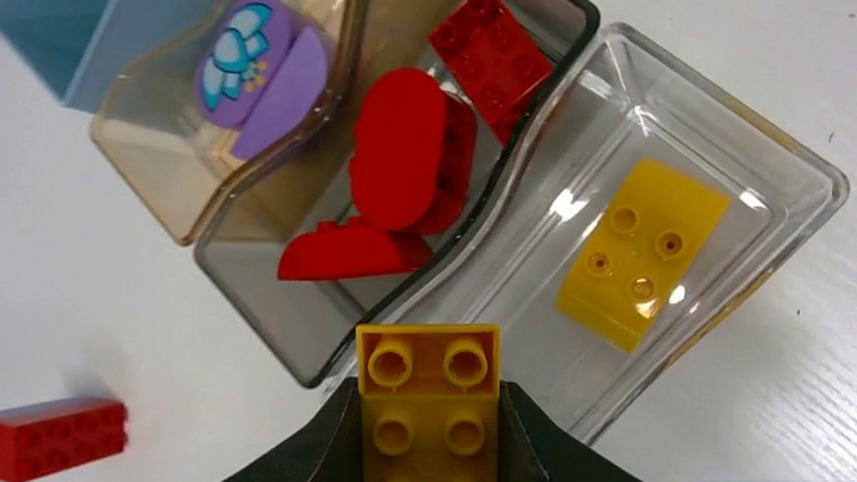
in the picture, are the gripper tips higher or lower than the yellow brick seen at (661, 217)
lower
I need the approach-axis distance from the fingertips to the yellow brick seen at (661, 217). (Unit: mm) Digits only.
60
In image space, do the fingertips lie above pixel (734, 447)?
yes
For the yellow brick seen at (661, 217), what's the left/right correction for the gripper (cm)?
right 7.3
